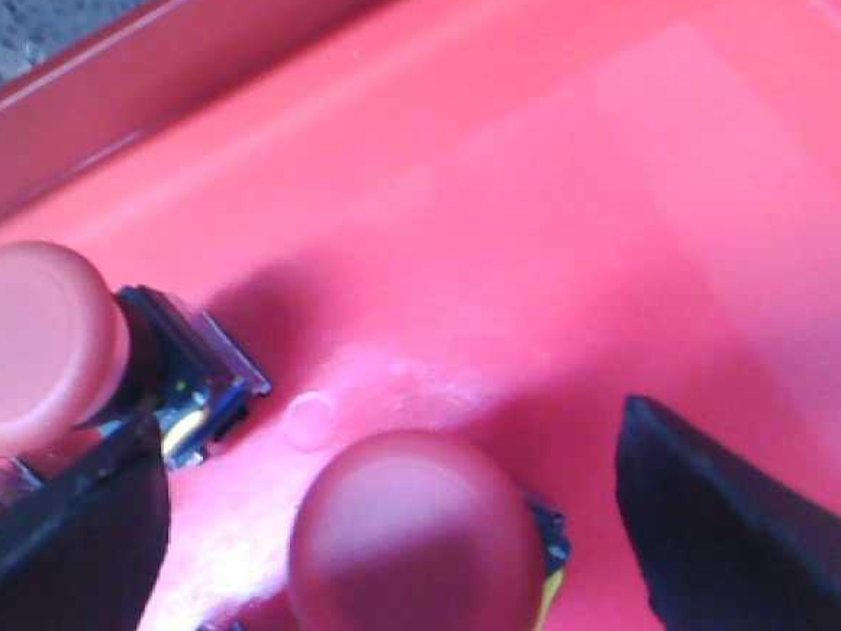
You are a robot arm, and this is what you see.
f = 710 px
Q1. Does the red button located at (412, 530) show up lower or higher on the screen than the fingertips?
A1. lower

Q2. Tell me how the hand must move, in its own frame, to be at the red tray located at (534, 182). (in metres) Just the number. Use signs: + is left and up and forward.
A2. (-0.037, 0.025, 0.090)

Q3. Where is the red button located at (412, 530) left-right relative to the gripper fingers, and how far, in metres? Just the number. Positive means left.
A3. -0.001

